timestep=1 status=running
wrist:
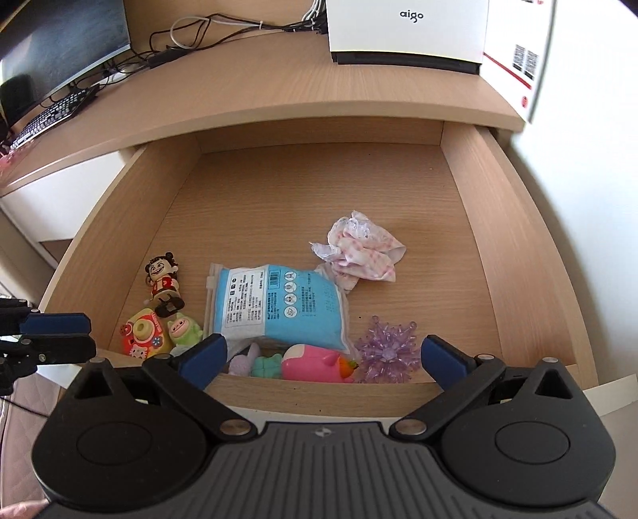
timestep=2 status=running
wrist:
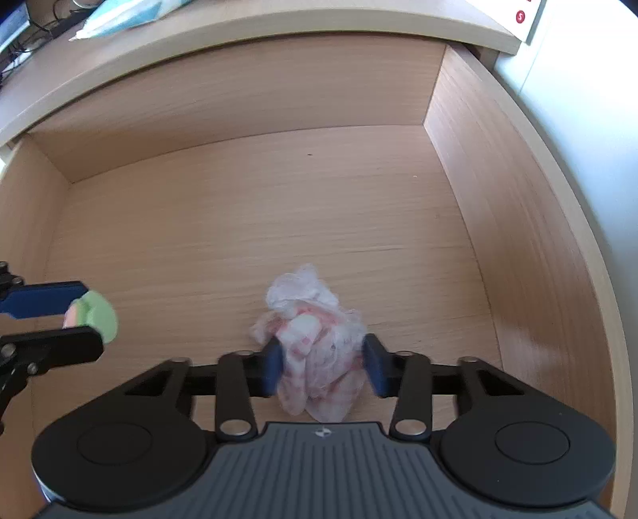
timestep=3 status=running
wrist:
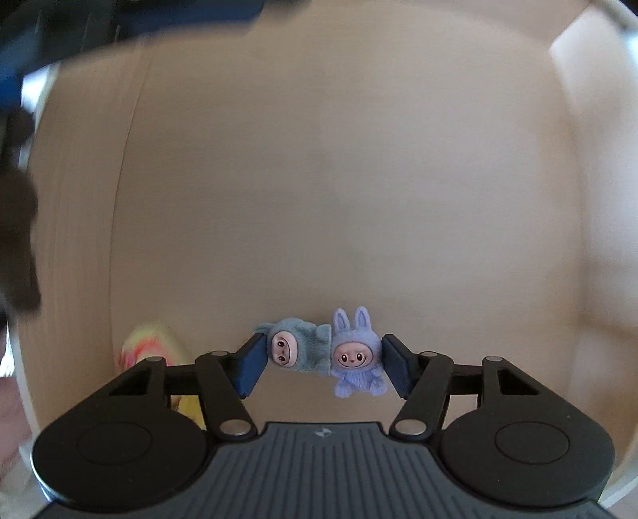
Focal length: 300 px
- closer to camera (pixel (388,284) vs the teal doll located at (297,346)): the teal doll located at (297,346)
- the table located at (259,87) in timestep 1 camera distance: 269 millimetres
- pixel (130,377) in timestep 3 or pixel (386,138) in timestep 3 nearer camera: pixel (130,377) in timestep 3
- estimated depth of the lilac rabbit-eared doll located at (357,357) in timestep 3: 119 millimetres
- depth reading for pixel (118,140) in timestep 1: 257 millimetres
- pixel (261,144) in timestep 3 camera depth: 188 millimetres
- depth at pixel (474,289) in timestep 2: 185 millimetres
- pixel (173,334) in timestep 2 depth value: 169 millimetres
